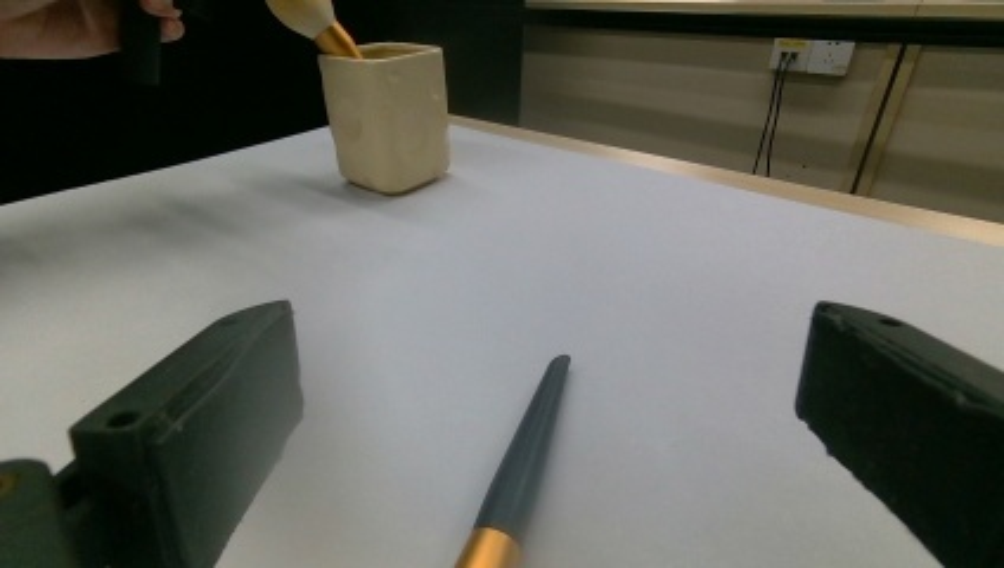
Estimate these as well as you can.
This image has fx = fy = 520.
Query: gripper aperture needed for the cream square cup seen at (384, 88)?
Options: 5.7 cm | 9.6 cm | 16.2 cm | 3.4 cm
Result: 9.6 cm
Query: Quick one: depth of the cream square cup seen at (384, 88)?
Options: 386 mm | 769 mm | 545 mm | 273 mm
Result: 386 mm
